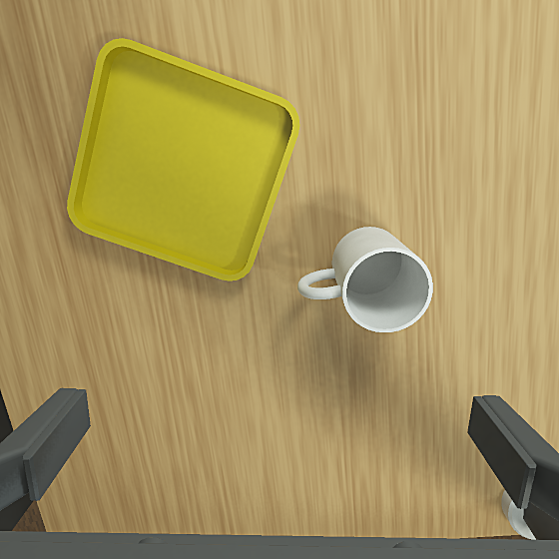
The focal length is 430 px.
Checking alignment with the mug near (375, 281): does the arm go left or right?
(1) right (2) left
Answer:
1
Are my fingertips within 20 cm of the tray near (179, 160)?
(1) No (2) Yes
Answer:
1
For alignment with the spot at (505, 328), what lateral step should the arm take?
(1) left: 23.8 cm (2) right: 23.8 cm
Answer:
2
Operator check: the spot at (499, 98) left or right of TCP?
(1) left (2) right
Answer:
2
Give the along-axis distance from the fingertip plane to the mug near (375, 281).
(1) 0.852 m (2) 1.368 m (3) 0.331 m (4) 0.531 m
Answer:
3
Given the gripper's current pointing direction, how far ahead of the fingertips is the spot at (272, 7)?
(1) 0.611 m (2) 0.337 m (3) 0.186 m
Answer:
2
